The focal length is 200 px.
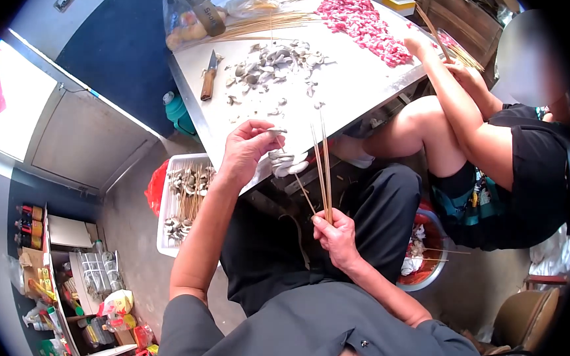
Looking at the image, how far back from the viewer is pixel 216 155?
1.464 ft

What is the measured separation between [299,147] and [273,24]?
49.7 centimetres

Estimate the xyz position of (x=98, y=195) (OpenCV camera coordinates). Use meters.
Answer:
(-1.446, 0.111, 1.072)

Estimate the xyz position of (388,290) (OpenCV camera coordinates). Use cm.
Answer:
(20.0, 20.7, 30.3)

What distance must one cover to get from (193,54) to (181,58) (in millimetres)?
60

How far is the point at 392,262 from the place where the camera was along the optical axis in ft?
1.205

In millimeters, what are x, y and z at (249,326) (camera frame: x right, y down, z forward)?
(-49, 217, 234)

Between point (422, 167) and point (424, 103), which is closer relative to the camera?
point (424, 103)

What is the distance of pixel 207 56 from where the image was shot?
57.8 centimetres

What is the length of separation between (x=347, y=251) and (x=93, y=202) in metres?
1.741

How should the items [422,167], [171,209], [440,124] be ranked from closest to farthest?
[440,124] < [171,209] < [422,167]

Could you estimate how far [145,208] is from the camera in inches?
40.21

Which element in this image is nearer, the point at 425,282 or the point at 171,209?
the point at 425,282

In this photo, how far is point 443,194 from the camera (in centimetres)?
42.8

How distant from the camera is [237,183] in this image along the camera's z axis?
0.339 m

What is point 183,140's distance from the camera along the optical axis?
110.9cm

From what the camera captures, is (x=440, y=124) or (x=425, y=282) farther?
(x=425, y=282)

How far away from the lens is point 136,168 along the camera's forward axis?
1.111 m

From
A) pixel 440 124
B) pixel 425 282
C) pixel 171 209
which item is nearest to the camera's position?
pixel 440 124

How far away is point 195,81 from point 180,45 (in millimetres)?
284

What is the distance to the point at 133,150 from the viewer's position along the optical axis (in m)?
1.065

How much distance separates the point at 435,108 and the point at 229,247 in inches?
22.12

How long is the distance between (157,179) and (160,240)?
1.078 ft
